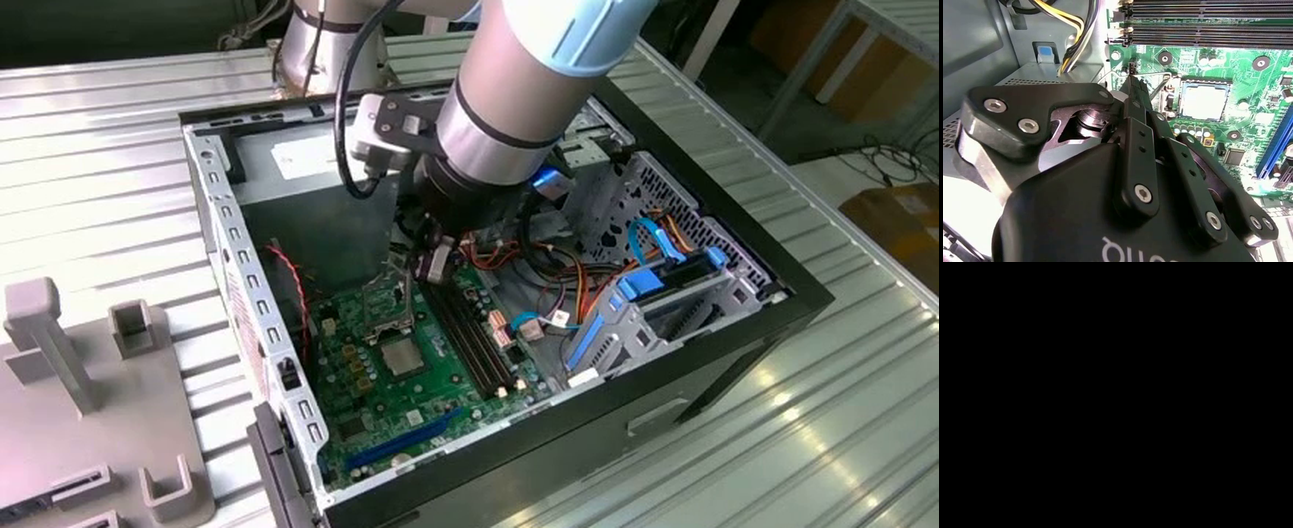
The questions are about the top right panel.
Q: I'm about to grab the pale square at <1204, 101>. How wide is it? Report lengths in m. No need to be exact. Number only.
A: 0.04
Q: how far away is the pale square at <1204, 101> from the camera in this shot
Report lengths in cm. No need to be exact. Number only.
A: 20
